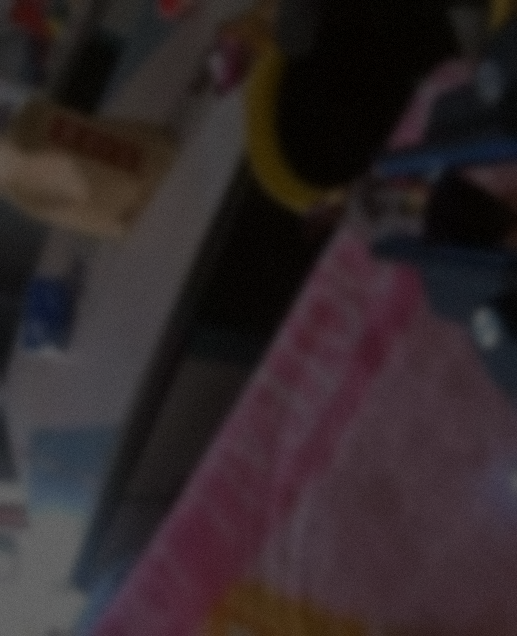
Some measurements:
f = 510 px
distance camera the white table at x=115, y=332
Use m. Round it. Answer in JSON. {"answer_m": 0.78}
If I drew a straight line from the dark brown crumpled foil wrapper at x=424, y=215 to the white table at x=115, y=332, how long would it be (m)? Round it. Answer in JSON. {"answer_m": 0.73}
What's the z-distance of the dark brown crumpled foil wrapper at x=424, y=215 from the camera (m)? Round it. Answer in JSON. {"answer_m": 0.10}
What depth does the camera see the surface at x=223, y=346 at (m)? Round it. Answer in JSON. {"answer_m": 0.73}
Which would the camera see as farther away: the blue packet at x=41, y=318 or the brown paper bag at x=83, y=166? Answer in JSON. {"answer": "blue packet"}
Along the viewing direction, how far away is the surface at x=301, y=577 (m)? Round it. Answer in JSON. {"answer_m": 0.24}
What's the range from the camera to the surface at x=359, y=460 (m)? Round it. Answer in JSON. {"answer_m": 0.23}
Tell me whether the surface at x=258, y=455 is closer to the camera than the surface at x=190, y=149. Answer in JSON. {"answer": true}
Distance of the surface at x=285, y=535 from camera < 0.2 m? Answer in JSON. {"answer": false}
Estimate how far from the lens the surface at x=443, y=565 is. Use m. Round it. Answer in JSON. {"answer_m": 0.19}
